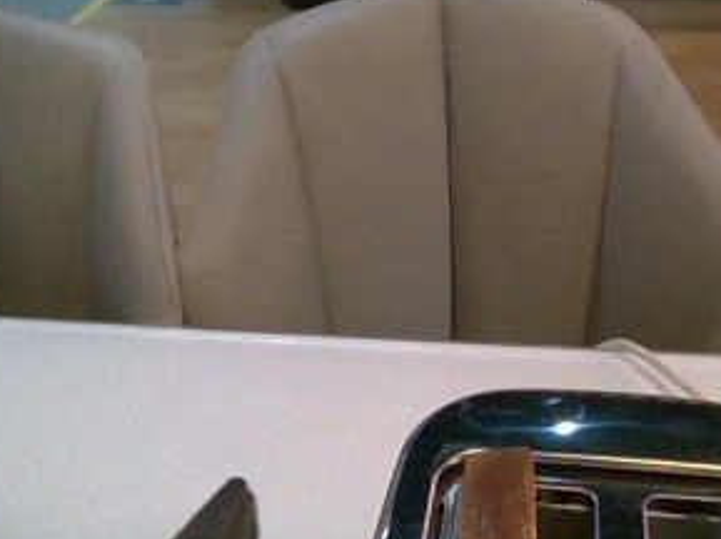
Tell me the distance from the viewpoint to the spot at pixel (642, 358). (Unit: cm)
Maybe 69.6 centimeters.

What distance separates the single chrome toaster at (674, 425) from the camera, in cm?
34.3 centimeters, roughly.

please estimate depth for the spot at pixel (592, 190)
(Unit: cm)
About 88.4 centimeters from the camera.

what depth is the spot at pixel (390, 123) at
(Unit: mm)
Depth: 885 millimeters.

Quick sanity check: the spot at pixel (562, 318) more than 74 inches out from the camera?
No

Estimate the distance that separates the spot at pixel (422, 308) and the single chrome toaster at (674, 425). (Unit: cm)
Estimated: 59.3 centimeters.

